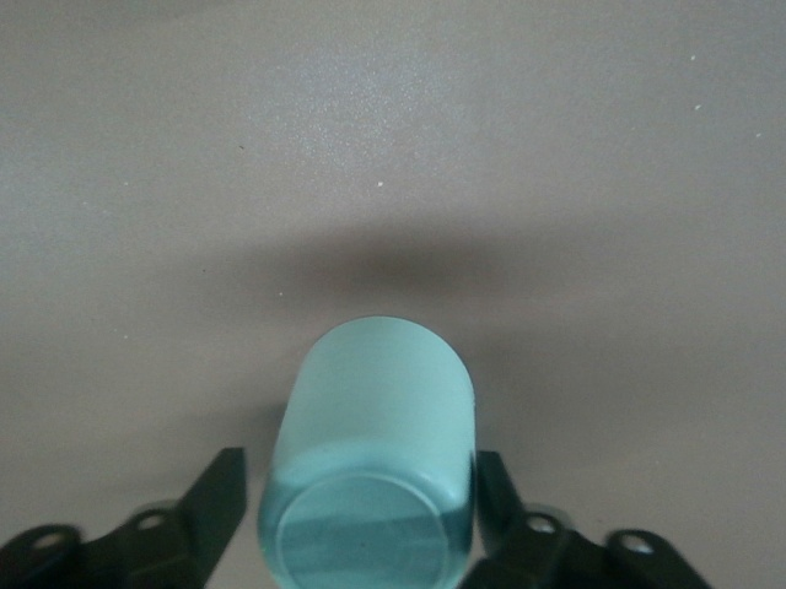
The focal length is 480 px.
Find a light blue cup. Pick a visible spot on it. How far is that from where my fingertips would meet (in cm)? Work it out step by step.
Where the fingertips would meet: at (364, 469), depth ≈ 16.4 cm
Light blue cup: at (366, 506), depth ≈ 11.4 cm
Ahead = object depth − fingertip depth = 11.4 − 16.4 = -5.0 cm
Right of the fingertips ≈ 0.4 cm
Down from the fingertips ≈ -0.9 cm
Distance = √(ahead² + right² + down²) = √((-5.0)² + 0.4² + (-0.9)²) = 5.1 cm
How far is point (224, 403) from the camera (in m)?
0.20
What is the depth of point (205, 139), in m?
0.18
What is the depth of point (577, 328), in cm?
18.8
